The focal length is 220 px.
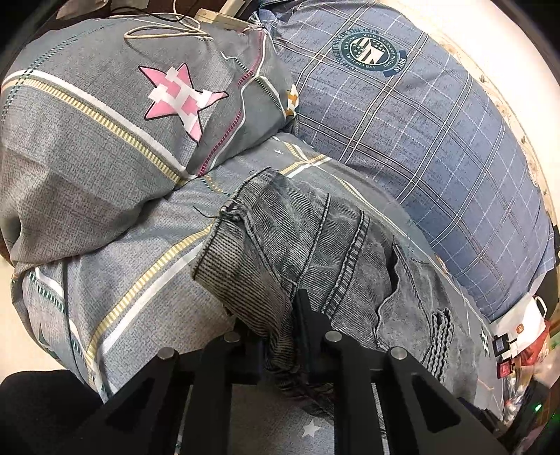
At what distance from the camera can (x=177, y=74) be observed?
5.77 inches

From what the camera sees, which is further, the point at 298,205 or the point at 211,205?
the point at 211,205

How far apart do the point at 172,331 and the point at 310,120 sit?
1.425 ft

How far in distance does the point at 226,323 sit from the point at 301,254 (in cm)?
6.9

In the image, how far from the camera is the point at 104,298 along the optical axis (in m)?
0.104

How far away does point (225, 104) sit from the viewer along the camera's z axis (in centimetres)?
19.1

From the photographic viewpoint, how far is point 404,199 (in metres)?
0.413

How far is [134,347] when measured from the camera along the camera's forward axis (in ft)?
0.324

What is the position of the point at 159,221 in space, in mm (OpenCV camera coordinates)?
(-95, -15, 153)

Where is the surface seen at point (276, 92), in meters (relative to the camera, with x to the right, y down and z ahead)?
(-0.003, -0.230, 0.278)

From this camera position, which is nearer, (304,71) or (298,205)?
(298,205)

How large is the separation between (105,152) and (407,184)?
0.493 meters

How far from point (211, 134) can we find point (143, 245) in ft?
0.421

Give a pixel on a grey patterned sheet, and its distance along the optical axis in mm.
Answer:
(139, 280), 123 mm

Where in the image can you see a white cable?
(164, 31)

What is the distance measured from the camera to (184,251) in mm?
149

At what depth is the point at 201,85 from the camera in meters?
0.172

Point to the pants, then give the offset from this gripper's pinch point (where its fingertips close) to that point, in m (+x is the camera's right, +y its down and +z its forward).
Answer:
(333, 245), offset (0.041, -0.031, 0.027)

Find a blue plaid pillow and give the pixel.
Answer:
[420,139]

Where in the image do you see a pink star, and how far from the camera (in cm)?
(182, 100), 15.3 cm

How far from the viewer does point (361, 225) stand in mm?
177

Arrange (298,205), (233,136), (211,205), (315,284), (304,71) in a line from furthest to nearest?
(304,71) → (233,136) → (211,205) → (298,205) → (315,284)
